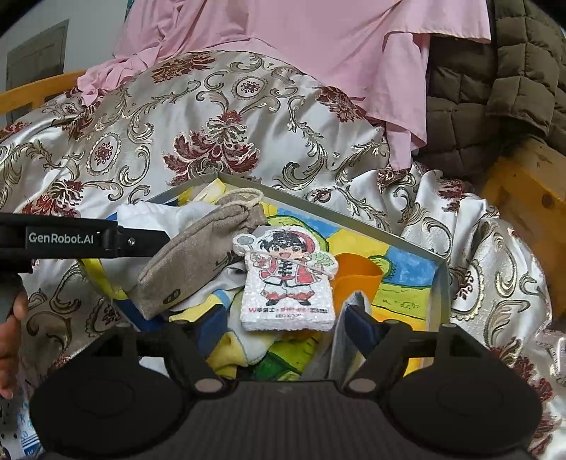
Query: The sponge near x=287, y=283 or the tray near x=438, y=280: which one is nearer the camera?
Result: the sponge
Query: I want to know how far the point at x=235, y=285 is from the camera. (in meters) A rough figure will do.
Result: 0.19 m
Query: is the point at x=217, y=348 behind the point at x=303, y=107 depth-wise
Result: nope
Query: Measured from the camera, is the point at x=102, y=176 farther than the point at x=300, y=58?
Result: nope
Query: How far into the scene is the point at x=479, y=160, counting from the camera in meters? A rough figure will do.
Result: 0.40 m
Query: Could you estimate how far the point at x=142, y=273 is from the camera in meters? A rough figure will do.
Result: 0.14 m
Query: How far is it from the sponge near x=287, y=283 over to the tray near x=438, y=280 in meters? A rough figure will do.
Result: 0.20 m
